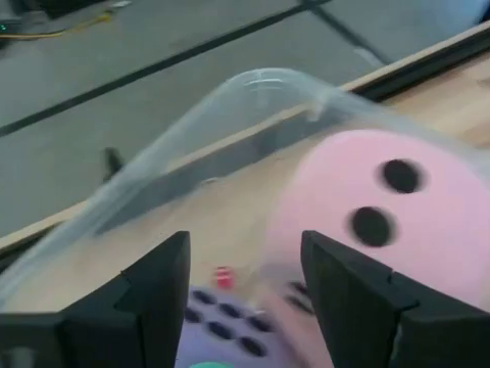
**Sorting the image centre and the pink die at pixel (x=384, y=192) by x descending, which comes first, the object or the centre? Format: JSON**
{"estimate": "the object"}

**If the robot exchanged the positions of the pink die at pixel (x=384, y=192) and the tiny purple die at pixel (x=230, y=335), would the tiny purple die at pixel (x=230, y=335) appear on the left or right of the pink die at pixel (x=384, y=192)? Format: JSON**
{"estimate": "right"}

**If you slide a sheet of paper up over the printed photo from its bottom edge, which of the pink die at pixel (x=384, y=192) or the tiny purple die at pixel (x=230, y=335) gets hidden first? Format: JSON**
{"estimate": "the tiny purple die"}

